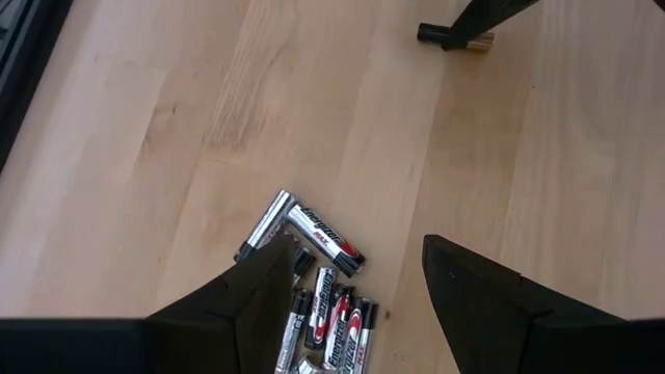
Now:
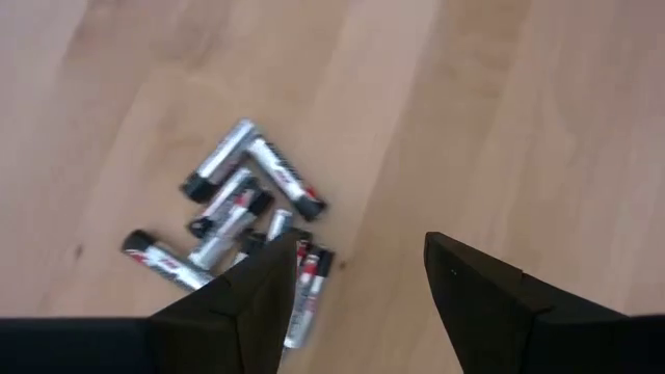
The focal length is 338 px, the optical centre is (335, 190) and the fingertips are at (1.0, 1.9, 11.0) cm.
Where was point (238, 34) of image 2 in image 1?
[269, 119]
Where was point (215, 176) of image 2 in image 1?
[262, 244]
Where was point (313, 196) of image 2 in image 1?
[351, 252]
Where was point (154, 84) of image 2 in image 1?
[205, 172]
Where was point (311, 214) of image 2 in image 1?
[351, 269]
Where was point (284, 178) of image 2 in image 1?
[322, 238]
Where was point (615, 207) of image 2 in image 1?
out of view
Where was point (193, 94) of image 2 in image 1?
[238, 174]
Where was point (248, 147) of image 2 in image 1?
[288, 214]
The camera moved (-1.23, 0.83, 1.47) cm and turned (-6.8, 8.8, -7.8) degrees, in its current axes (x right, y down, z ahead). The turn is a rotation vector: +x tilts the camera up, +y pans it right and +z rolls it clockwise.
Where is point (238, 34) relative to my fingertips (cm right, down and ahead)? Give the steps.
Match in image 1: (269, 119)
Lens distortion: small
Corrected for the turn = (269, 119) rotated by (6.8, -8.8, 7.8) degrees = (224, 59)
Disparity in y = 59 − 34 = 25 px
Pixels from centre = 59 − 190 = -131 px
Depth = (focal length × move down − pixels from centre × move ahead) ÷ disparity = (338 × 0.83 − (-131) × 1.47) ÷ 25 = (280.54 − (-192.57)) ÷ 25 = 473.11 ÷ 25 = 18.9 cm
Right of the camera = (x − centre x) × depth ÷ focal length = (238 − 335) × 18.9 ÷ 338 = -5.4 cm
Down from the camera = (y − centre y) × depth ÷ focal length = (34 − 190) × 18.9 ÷ 338 = -8.7 cm
From the fingertips = (right, down, depth) − fingertips = (-5.4, -8.7, 18.9) − (1.0, 1.9, 11.0) = (-6.4, -10.6, 7.9) cm
Between the fingers? no
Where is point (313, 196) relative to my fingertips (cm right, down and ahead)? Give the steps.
Match in image 1: (351, 252)
Lens distortion: small
Corrected for the turn = (351, 252) rotated by (6.8, -8.8, 7.8) degrees = (293, 210)
Disparity in x = 293 − 313 = -20 px
Pixels from centre = 293 − 335 = -42 px
Depth = (focal length × move right − pixels from centre × move ahead) ÷ disparity = (338 × (-1.23) − (-42) × 1.47) ÷ (-20) = (-415.74 − (-61.74)) ÷ (-20) = -354 ÷ (-20) = 17.7 cm
Right of the camera = (x − centre x) × depth ÷ focal length = (313 − 335) × 17.7 ÷ 338 = -1.2 cm
Down from the camera = (y − centre y) × depth ÷ focal length = (196 − 190) × 17.7 ÷ 338 = 0.3 cm
From the fingertips = (right, down, depth) − fingertips = (-1.2, 0.3, 17.7) − (1.0, 1.9, 11.0) = (-2.2, -1.6, 6.7) cm
Between the fingers? no
